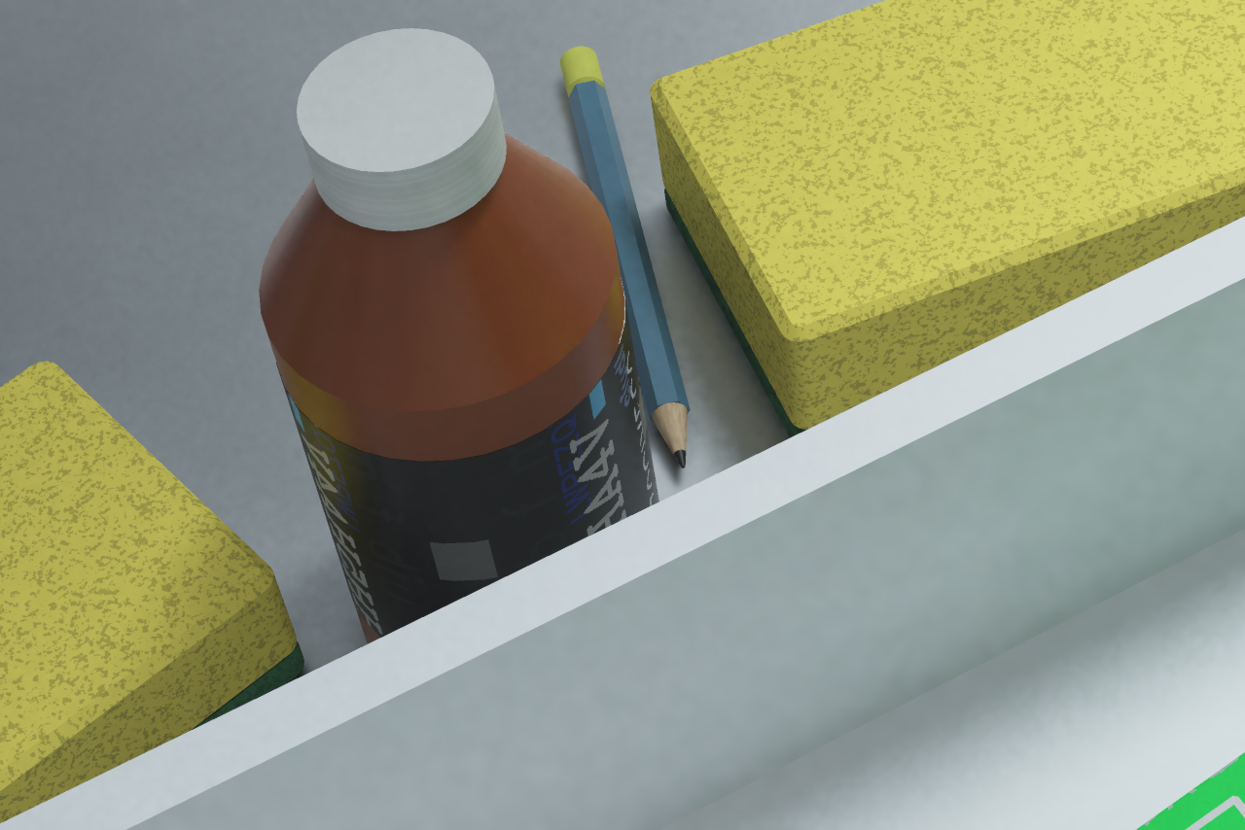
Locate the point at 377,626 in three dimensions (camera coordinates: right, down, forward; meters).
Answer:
(-0.043, 0.037, 0.506)

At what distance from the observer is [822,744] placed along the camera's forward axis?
499 millimetres

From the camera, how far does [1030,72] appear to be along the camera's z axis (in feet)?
1.799

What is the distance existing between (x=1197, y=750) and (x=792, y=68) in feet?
0.509

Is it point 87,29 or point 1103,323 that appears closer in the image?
point 1103,323

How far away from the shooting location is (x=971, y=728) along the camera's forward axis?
1.634ft

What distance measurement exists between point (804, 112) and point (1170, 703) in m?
0.134

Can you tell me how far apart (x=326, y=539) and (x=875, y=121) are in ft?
0.428

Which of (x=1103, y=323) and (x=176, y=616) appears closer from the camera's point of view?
(x=1103, y=323)

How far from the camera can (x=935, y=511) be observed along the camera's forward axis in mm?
464

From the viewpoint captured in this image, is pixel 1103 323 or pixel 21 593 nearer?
pixel 1103 323

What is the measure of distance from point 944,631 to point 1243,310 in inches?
2.95

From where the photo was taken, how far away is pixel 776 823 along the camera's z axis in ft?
1.609

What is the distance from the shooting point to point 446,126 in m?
0.426

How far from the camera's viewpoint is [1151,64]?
54.6cm

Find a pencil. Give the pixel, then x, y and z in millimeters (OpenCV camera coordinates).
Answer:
(630, 248), at (2, -33, 570)

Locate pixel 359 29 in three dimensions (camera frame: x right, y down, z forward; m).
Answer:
(-0.057, -0.084, 0.628)

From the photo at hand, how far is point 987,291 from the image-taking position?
1.719 ft
